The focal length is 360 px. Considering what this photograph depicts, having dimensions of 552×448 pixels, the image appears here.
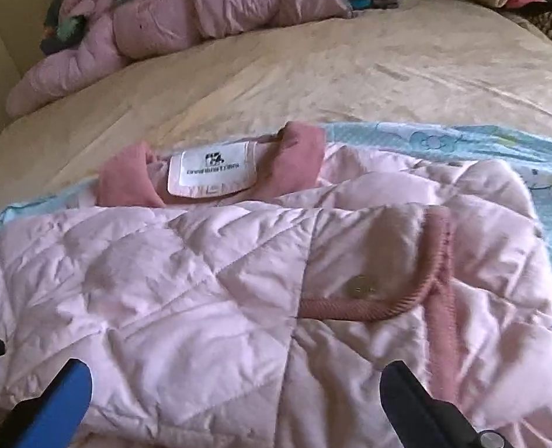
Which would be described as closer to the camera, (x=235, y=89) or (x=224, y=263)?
(x=224, y=263)

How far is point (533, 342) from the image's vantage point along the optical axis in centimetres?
14.2

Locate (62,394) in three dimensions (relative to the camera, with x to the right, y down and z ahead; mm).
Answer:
(-60, 47, 80)

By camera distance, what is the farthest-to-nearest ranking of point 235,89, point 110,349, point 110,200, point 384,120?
point 235,89
point 384,120
point 110,200
point 110,349

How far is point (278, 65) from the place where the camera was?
0.664m

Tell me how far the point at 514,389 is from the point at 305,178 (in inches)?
8.66

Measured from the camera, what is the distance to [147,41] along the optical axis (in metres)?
1.049

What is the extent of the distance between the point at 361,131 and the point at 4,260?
0.378 m

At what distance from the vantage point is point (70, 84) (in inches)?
42.49

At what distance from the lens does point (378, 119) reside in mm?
430

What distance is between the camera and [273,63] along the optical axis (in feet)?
2.235

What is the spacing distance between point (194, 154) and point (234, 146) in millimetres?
43

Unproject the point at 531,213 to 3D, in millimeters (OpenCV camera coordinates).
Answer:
(174, -12, 198)

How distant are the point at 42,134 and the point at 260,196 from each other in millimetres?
852

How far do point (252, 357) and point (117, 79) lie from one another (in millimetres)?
1123

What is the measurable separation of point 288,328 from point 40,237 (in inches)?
8.87

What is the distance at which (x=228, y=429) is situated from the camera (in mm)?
132

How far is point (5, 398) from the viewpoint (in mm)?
146

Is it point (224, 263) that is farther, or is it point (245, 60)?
point (245, 60)

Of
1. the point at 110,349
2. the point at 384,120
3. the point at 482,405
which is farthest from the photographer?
the point at 384,120

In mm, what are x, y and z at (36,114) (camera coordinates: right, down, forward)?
(-851, -432, 1050)

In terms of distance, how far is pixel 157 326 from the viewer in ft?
0.531
